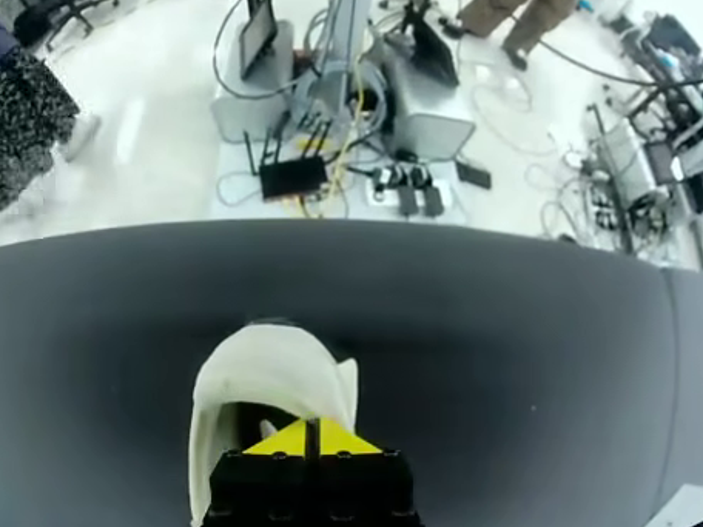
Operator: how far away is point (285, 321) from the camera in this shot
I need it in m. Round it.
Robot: 0.21 meters.
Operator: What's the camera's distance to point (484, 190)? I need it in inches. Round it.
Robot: 47 inches.
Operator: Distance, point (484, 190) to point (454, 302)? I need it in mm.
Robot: 1107 millimeters.
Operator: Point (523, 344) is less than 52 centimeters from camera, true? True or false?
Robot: True.
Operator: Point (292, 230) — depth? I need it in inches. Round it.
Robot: 9 inches.
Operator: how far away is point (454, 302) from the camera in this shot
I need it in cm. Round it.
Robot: 23 centimeters.
